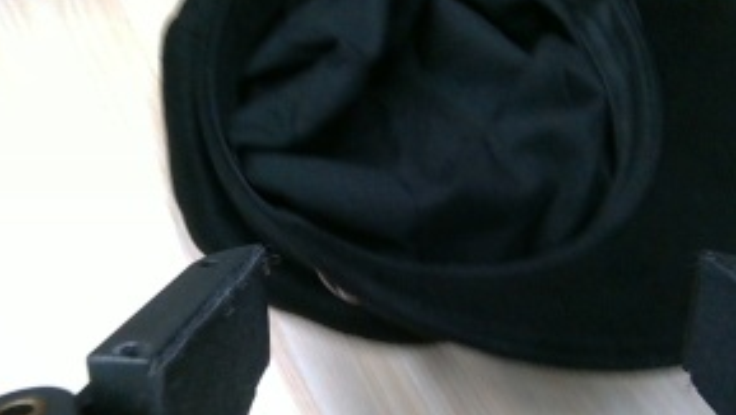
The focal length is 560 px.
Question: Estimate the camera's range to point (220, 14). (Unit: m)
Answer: approx. 0.225 m

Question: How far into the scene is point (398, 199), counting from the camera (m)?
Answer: approx. 0.176 m

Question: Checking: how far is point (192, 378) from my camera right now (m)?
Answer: approx. 0.070 m

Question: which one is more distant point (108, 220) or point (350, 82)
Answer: point (108, 220)

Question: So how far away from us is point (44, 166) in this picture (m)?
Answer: approx. 0.256 m

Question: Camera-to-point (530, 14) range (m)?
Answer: approx. 0.230 m

